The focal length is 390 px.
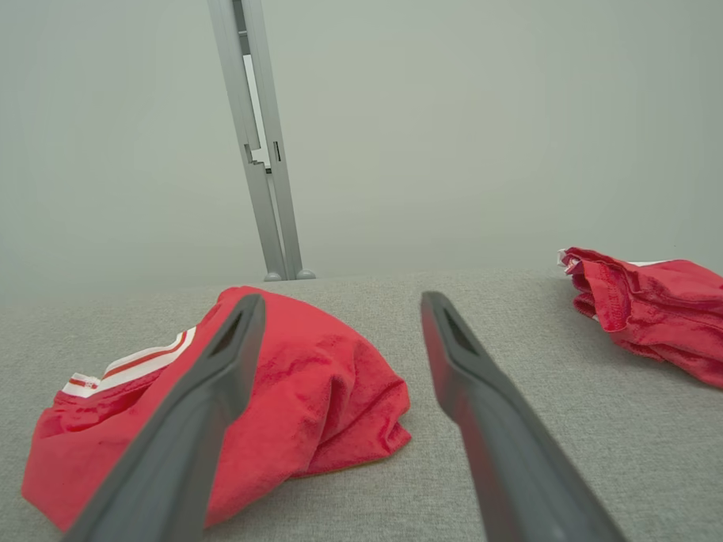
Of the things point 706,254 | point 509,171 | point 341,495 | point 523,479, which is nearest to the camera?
point 523,479

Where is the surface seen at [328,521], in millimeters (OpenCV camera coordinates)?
(-19, 140, 214)

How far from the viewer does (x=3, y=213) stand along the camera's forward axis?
0.749 m

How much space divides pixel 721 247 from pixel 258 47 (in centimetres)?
92.9

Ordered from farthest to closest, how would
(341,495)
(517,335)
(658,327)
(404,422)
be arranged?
(517,335) → (658,327) → (404,422) → (341,495)

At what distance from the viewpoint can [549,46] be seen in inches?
24.91

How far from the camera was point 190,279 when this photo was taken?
32.21 inches

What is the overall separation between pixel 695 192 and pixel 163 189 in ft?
3.240

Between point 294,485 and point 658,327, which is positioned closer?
point 294,485

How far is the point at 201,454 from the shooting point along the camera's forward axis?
0.217 ft

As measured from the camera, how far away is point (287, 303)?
0.283m

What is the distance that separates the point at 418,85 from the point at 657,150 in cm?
43.0

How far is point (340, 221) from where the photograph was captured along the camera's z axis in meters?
0.764

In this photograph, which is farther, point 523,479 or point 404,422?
point 404,422

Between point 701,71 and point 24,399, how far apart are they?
1001 mm

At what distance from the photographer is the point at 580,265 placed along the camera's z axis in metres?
0.355

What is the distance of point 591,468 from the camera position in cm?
23.8

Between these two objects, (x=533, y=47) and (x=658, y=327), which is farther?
(x=533, y=47)

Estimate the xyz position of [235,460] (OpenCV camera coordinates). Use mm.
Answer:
(-66, 100, 198)

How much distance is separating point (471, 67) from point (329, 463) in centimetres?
63.8

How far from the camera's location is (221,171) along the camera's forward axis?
719 mm

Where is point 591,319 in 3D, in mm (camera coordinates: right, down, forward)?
(210, 45, 374)

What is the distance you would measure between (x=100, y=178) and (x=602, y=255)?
0.825m
